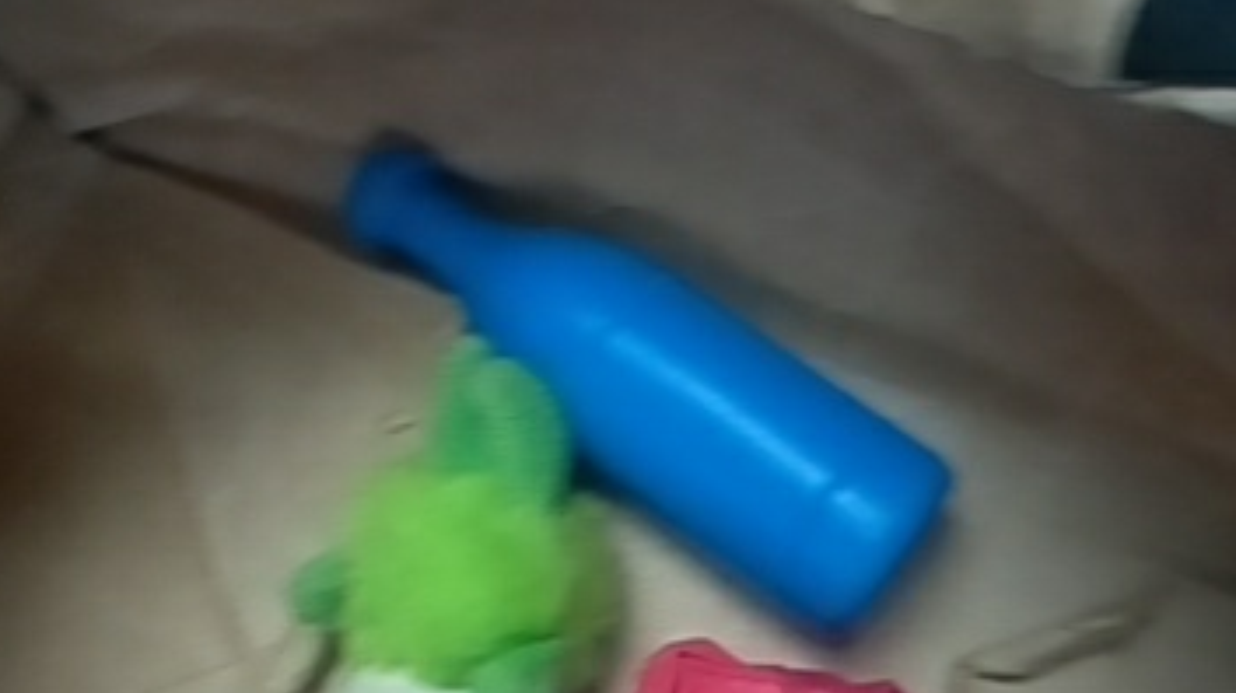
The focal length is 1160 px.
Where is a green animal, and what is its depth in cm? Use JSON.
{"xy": [467, 596], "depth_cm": 17.2}
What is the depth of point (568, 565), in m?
0.181
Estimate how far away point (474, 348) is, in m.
0.191
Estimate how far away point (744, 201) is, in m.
0.189
